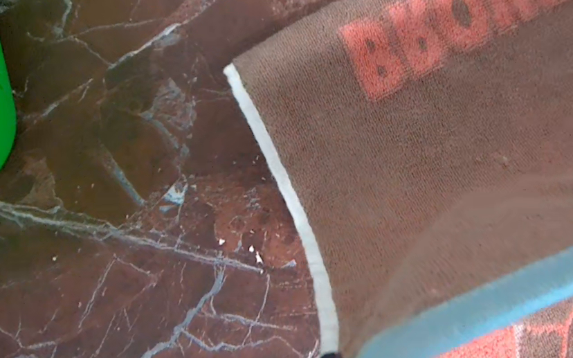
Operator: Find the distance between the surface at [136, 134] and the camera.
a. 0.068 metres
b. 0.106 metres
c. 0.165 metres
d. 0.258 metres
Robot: d
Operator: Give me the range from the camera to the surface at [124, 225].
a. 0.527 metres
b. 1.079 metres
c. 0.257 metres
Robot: c
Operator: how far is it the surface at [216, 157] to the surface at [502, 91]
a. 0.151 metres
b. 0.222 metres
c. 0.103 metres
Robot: a
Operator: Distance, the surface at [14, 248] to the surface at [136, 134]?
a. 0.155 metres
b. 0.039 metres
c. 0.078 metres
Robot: c
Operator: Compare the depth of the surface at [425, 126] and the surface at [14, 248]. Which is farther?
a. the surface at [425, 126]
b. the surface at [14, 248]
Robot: b
